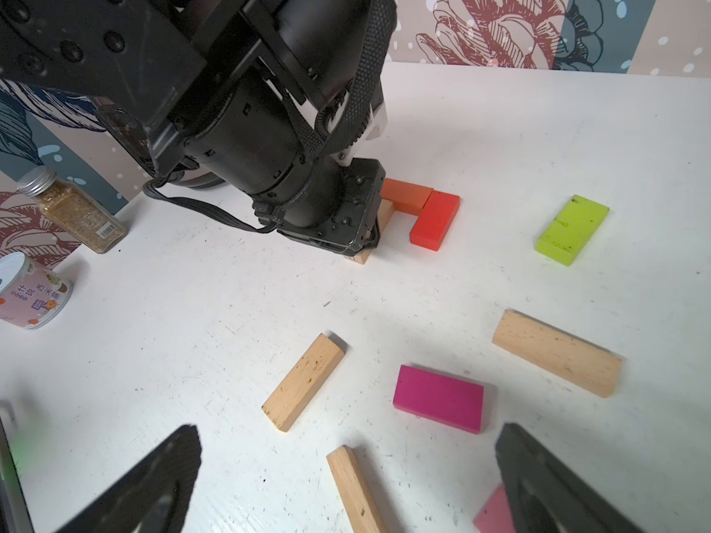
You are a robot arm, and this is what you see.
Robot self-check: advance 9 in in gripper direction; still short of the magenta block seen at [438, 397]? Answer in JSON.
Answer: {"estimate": false}
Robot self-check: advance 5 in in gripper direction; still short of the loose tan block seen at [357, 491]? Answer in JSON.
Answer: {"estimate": false}
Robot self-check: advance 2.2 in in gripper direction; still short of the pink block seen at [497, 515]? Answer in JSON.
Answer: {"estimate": false}
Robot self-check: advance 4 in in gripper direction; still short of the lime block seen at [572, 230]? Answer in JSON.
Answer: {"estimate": true}
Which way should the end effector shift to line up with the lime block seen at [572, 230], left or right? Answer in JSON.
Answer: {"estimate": "right"}
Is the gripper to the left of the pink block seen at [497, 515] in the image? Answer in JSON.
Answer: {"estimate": true}
